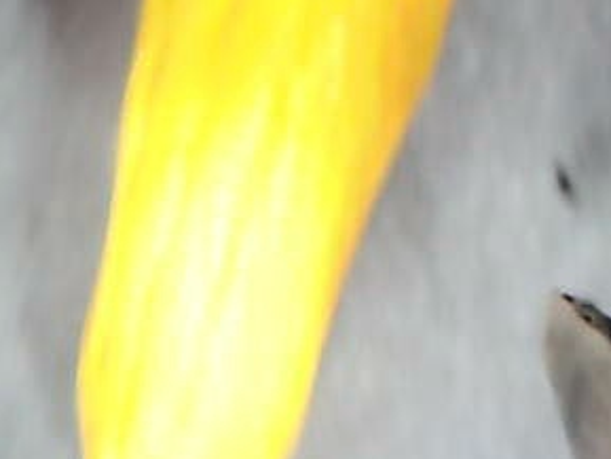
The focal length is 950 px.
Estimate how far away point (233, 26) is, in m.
0.121
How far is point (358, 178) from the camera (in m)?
0.130
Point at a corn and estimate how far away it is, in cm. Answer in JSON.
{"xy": [263, 176], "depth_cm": 12.4}
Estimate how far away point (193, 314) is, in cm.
13.0
